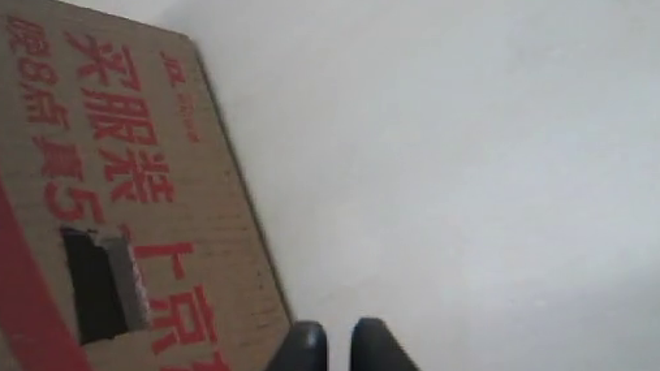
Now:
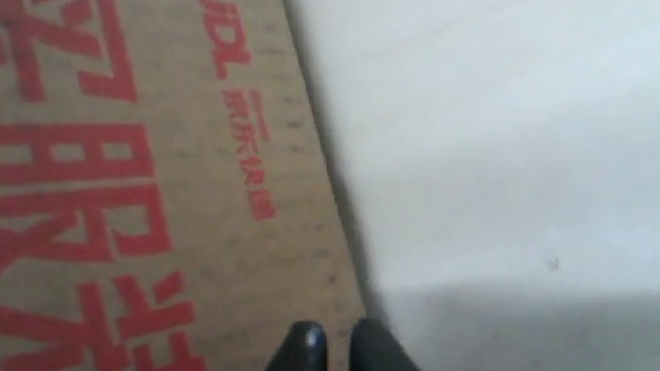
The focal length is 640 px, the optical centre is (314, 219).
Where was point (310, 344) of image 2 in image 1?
on the gripper
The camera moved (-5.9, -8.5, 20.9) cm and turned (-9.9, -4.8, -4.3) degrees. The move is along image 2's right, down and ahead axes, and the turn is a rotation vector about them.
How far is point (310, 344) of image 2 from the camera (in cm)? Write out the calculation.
In image 1: it moves with the camera, so can't triangulate
Estimated depth ~ 10.4 cm
